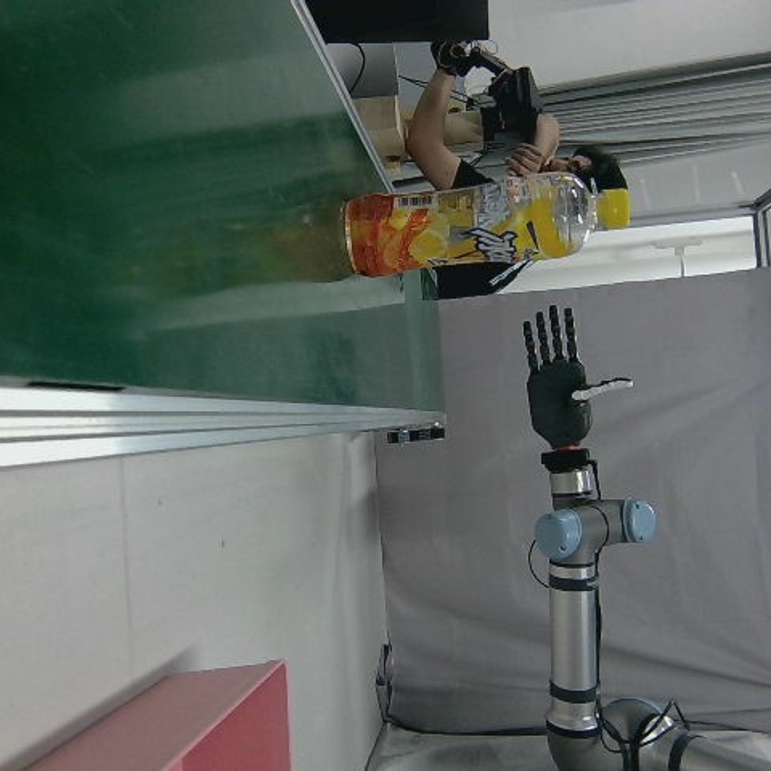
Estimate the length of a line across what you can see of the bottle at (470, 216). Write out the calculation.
Physical span ≈ 5.8 cm
Edges: (467, 188), (475, 261)
Span in pixels = √((475 − 467)² + (261 − 188)²) = 73 px
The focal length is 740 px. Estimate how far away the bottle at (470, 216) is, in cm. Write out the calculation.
Depth = focal length × physical span ÷ span in pixels = 740 × 5.8 ÷ 73 = 58.8 cm
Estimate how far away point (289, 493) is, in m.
1.06
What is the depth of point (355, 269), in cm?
61.8
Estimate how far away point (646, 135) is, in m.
2.93
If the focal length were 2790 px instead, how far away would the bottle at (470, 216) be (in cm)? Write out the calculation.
Depth = focal length × physical span ÷ span in pixels = 2790 × 5.8 ÷ 73 = 221.7 cm
